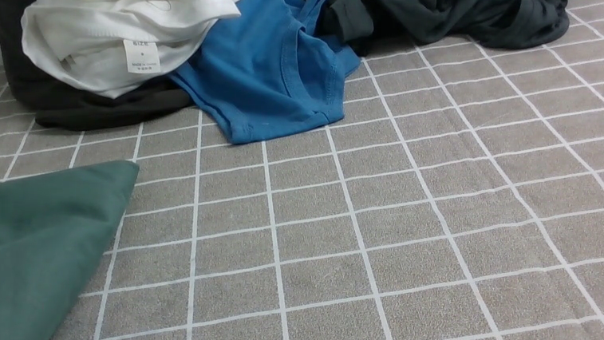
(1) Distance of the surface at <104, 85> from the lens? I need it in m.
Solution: 0.588
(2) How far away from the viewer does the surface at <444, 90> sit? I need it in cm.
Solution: 57.2
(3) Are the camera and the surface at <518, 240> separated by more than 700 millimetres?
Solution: No.
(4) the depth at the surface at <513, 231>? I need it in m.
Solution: 0.406
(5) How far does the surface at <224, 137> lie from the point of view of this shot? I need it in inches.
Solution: 21.7
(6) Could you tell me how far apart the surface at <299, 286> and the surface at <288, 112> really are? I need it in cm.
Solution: 20.0
